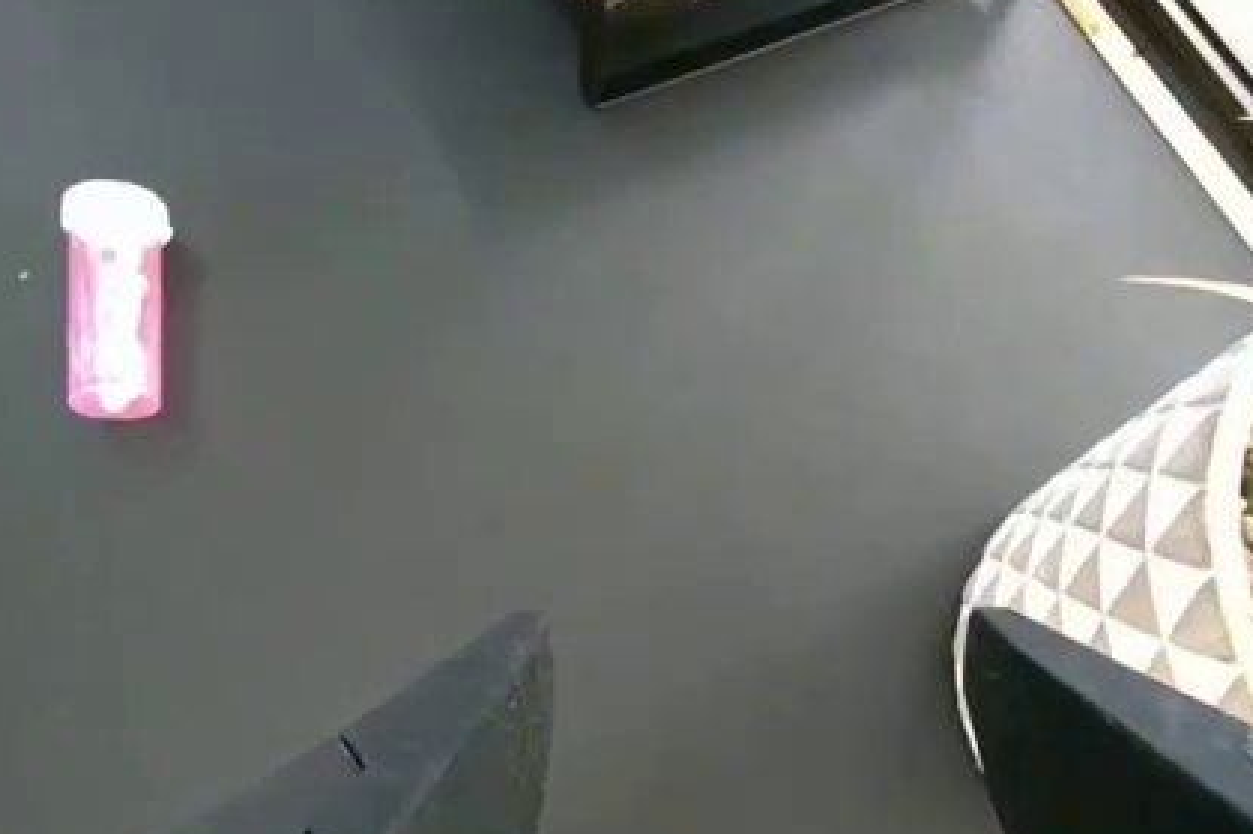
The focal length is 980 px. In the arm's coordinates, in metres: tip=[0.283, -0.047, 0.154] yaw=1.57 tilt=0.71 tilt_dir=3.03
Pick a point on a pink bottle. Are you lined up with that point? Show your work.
Pink bottle: pixel (115, 219)
Where the gripper would land if lowered straight down: (668, 773)
Offset right in the image ≈ -0.160 m
Offset up in the image ≈ 0.145 m
Image right, in the arm's axes = (cos(yaw), sin(yaw)) = (cos(1.57), sin(1.57)) = (0.001, 1.000)
Image up, in the arm's axes = (-sin(yaw), cos(yaw)) = (-1.000, 0.001)
Move = offset right * image right + offset up * image up = -0.160 * (0.001, 1.000) + 0.145 * (-1.000, 0.001) = (-0.145, -0.160) m
New position = tip + move = (0.283, -0.047) + (-0.145, -0.160) = (0.138, -0.207) m
Distance to move = sqrt((-0.145)^2 + (-0.160)^2) = 0.216 m
Lined up (within 0.02 m)? 0.216 >= 0.02, so no
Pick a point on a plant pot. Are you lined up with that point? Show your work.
Plant pot: pixel (1110, 563)
Where the gripper would land if lowered straight down: (668, 773)
Offset right in the image ≈ 0.083 m
Offset up in the image ≈ 0.036 m
Image right, in the arm's axes = (cos(yaw), sin(yaw)) = (cos(1.57), sin(1.57)) = (0.001, 1.000)
Image up, in the arm's axes = (-sin(yaw), cos(yaw)) = (-1.000, 0.001)
Move = offset right * image right + offset up * image up = 0.083 * (0.001, 1.000) + 0.036 * (-1.000, 0.001) = (-0.036, 0.083) m
New position = tip + move = (0.283, -0.047) + (-0.036, 0.083) = (0.247, 0.036) m
Distance to move = sqrt((-0.036)^2 + 0.083^2) = 0.090 m
Lined up (within 0.02 m)? 0.090 >= 0.02, so no
